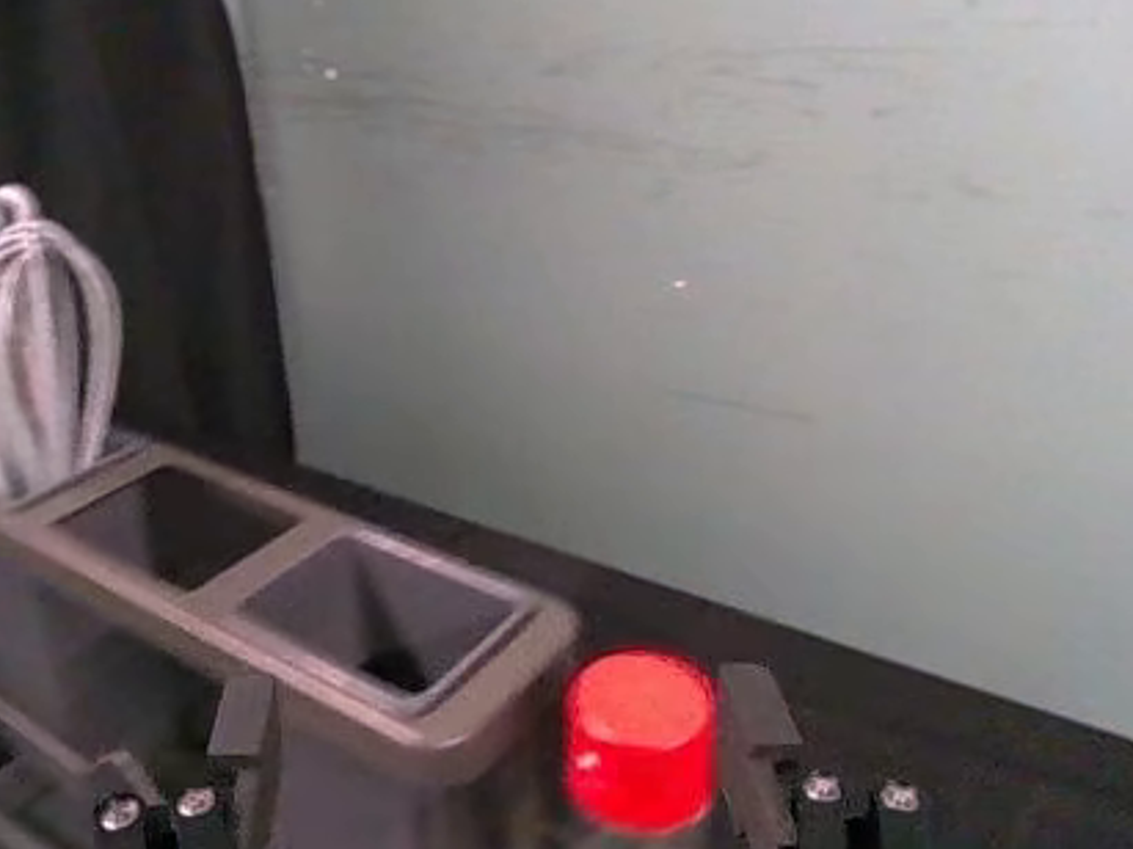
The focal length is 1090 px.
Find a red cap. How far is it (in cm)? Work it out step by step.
Position in the image: (640, 709)
Edge pixels: (640, 651), (640, 831)
Apparent size = 831 - 651 = 180 px
Real size ~ 3.5 cm
Depth = focal length * real size / apparent size = 1090 * 3.5 / 180 = 21.2 cm
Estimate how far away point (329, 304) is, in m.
1.028
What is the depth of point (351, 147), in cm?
94.8
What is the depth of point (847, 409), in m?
0.769
